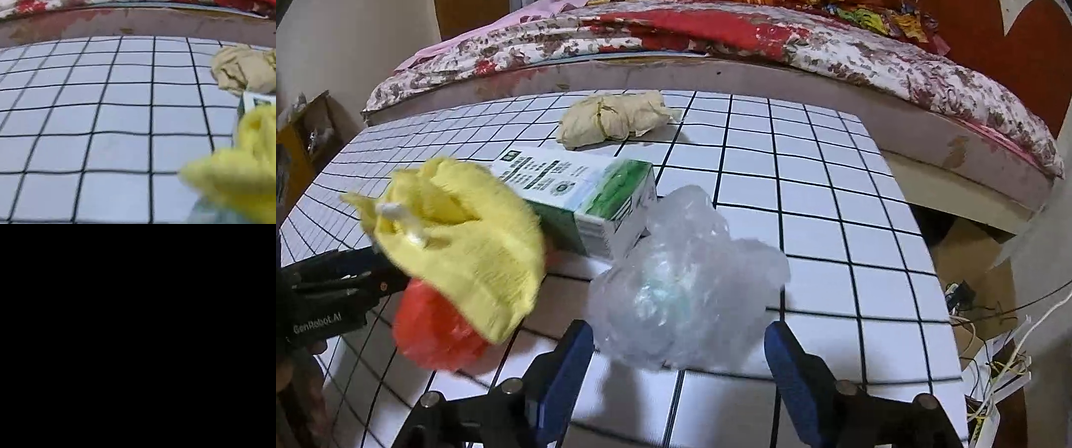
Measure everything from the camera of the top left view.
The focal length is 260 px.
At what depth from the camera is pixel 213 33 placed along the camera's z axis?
41.0 cm

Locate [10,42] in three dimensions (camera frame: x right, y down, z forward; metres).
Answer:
(-0.231, -0.135, 0.419)

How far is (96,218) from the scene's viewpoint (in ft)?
0.456

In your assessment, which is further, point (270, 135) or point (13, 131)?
point (13, 131)

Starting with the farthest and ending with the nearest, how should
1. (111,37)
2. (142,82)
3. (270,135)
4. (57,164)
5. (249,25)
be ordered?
(249,25) → (111,37) → (142,82) → (57,164) → (270,135)

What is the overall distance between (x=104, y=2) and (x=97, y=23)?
1.41 inches

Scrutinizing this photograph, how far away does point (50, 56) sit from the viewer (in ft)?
1.068

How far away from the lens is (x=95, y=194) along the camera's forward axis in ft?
0.501

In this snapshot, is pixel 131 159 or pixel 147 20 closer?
pixel 131 159

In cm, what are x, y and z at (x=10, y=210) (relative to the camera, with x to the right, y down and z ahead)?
(-8.4, 5.5, 14.5)

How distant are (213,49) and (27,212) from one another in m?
0.290

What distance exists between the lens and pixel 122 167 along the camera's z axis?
6.73 inches

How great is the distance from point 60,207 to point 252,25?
0.399 m

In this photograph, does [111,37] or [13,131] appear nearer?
[13,131]

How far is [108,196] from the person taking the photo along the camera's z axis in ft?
0.496

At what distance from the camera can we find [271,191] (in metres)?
0.065

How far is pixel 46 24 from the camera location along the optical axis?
0.408 m

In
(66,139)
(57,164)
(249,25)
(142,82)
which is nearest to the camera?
(57,164)

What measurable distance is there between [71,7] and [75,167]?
31.4cm

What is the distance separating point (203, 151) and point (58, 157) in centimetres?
10.4

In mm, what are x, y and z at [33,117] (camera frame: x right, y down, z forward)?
(-93, 0, 221)

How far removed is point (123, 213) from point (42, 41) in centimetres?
37.2

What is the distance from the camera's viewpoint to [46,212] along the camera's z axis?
0.470 ft
